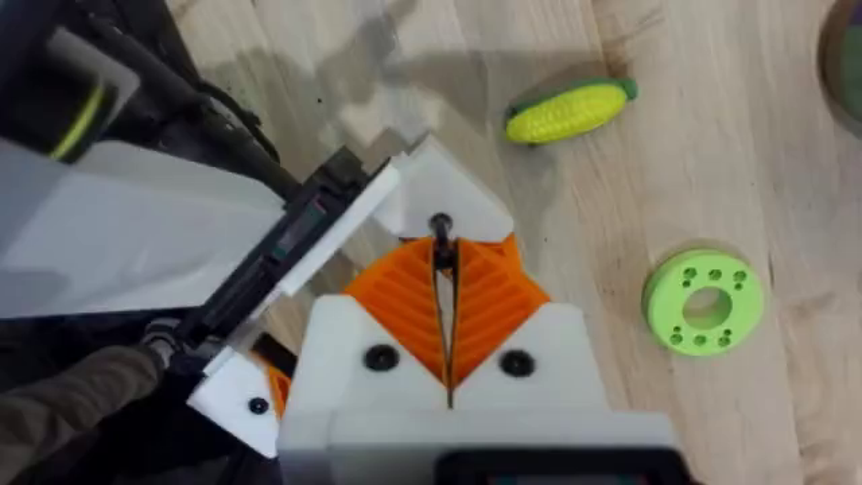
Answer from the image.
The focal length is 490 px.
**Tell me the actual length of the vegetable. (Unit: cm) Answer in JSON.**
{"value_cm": 9}

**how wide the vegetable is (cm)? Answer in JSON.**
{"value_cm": 3}

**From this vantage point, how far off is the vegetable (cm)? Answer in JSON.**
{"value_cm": 34}

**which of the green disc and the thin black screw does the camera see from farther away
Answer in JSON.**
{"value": "green disc"}

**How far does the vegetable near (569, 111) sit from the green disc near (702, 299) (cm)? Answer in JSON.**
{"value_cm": 20}

